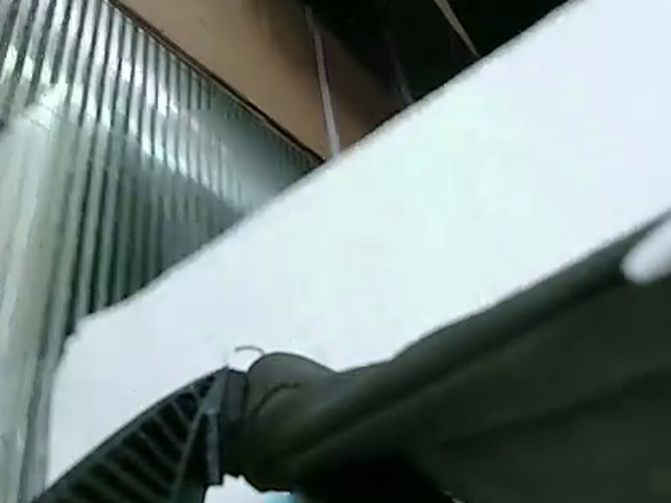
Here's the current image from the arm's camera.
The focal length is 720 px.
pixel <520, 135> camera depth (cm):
47.0
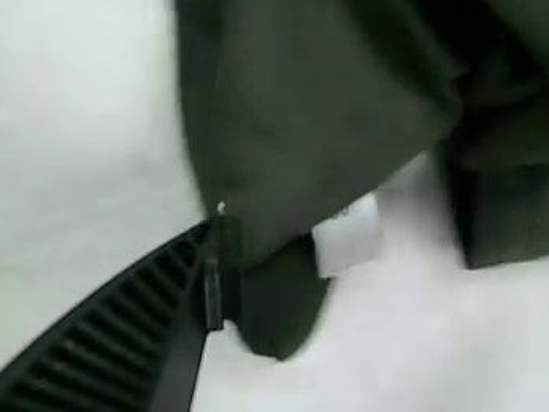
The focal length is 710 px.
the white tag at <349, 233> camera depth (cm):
15.4
